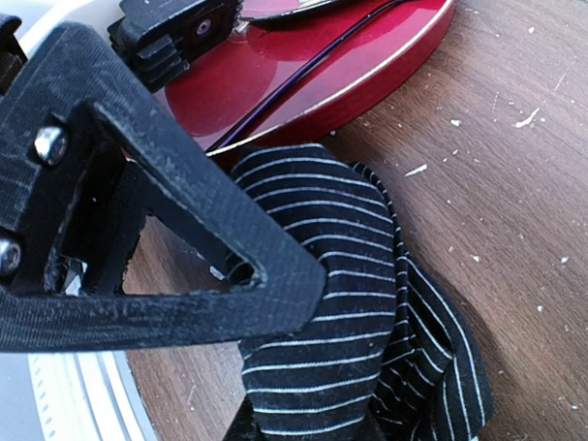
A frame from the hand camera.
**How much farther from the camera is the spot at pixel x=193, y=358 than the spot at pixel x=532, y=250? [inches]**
1.8

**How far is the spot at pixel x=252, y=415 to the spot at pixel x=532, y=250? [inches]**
4.2

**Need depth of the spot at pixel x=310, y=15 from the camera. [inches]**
7.5

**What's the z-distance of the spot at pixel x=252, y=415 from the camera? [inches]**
2.8

